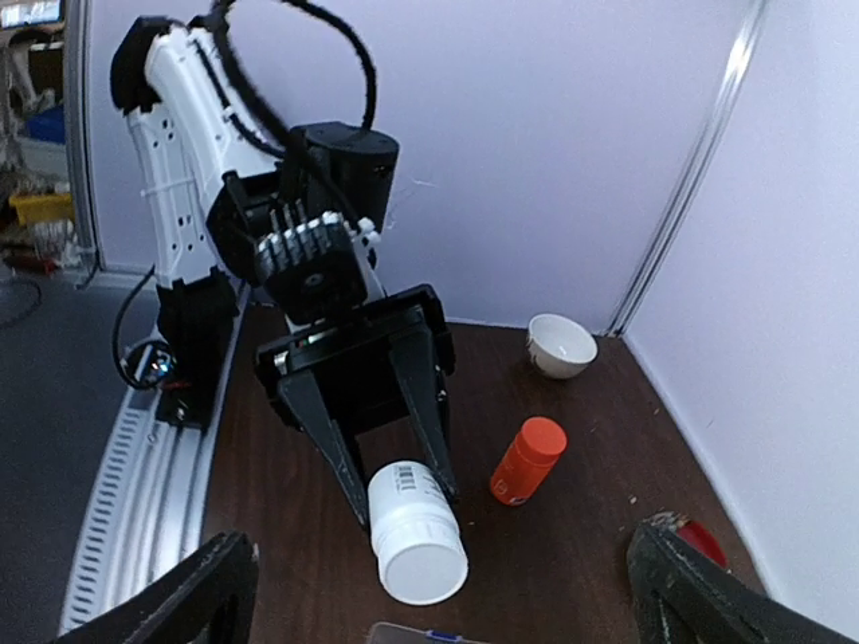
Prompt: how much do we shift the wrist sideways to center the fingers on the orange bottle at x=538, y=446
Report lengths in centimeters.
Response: Right 10.2 centimeters

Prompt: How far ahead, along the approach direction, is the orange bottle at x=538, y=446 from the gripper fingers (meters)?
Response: 0.293 meters

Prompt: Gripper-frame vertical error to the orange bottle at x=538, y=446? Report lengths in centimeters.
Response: Down 21.0 centimeters

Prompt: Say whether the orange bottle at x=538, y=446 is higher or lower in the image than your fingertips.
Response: Higher

